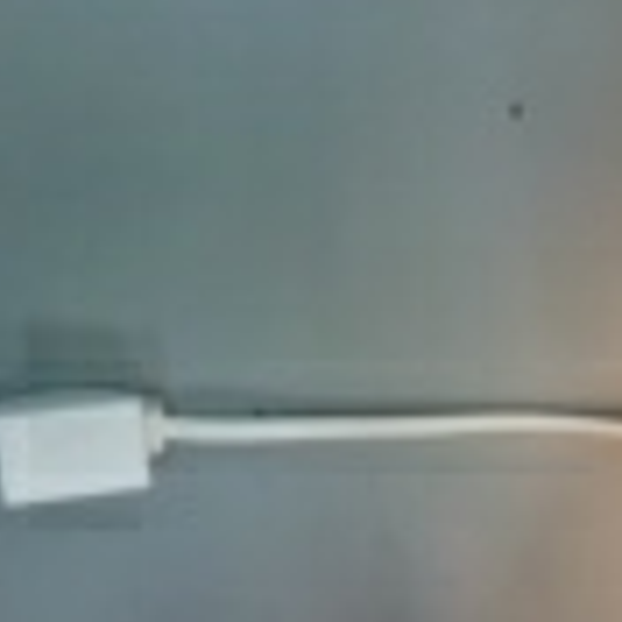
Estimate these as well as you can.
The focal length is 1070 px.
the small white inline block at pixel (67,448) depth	32 centimetres.
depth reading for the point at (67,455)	32 centimetres.
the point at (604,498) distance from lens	35 centimetres.
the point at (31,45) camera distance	31 centimetres.
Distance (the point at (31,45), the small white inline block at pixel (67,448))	12 centimetres.
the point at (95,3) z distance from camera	31 centimetres.
